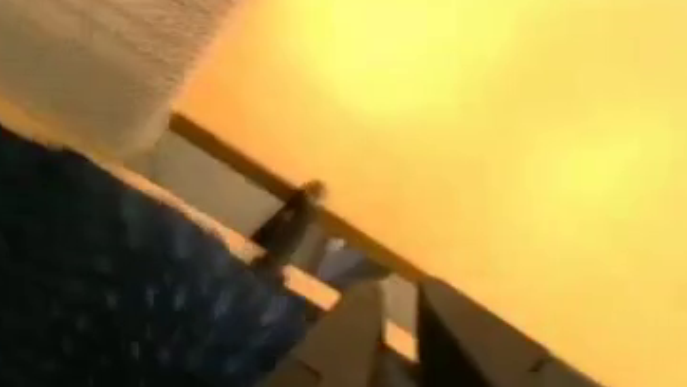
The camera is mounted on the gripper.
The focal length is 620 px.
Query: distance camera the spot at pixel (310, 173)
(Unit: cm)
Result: Looks like 44.0cm.
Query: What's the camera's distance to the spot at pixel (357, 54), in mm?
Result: About 509mm.
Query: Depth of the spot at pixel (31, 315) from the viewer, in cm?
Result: Roughly 32.2cm.
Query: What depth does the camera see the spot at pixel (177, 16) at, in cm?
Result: About 25.0cm.
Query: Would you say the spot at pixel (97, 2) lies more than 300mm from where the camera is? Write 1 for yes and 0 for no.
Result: 0
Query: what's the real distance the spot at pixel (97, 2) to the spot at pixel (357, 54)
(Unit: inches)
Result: About 11.1in apart.
